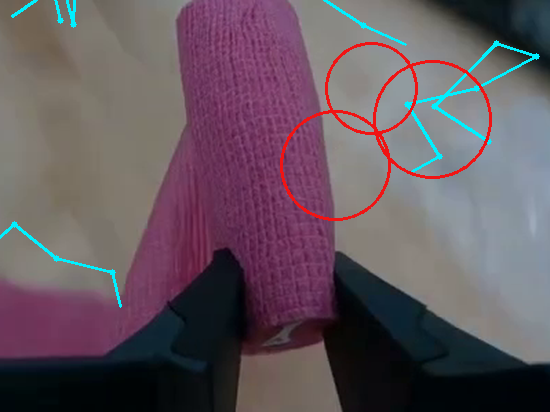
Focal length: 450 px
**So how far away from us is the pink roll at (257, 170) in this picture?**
10.1 cm from the camera.

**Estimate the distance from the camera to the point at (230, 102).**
I'd say 10.8 cm.

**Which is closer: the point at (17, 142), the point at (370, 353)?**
The closer one is the point at (370, 353).

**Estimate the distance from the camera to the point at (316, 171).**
About 10.4 cm.

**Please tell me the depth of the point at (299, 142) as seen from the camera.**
Close to 10.4 cm.

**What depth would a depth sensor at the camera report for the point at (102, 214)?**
Depth: 28.4 cm.

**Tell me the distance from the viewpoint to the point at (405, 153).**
34.5 cm or so.

